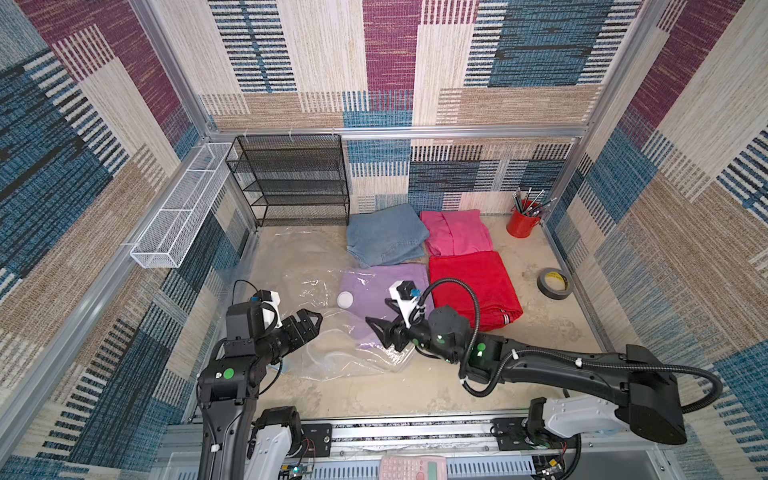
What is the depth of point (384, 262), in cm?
105.3
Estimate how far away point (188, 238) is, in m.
0.73
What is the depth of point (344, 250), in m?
1.07
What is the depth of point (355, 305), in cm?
95.6
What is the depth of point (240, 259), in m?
1.18
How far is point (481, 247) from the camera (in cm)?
105.6
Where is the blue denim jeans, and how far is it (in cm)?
(395, 234), 111.6 cm
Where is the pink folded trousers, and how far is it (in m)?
(450, 233), 1.097 m
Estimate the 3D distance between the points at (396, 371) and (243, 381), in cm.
48.3
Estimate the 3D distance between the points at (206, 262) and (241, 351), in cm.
55.6
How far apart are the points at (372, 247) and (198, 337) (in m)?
0.60
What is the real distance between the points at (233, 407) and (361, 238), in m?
0.72
